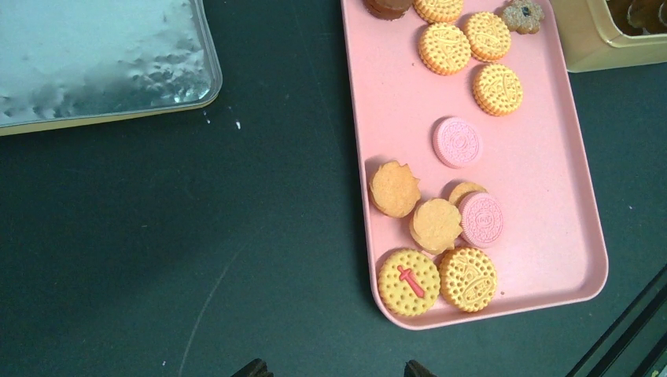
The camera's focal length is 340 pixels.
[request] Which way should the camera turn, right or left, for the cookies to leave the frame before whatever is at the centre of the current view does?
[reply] Left
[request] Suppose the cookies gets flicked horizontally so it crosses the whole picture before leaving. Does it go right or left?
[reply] Left
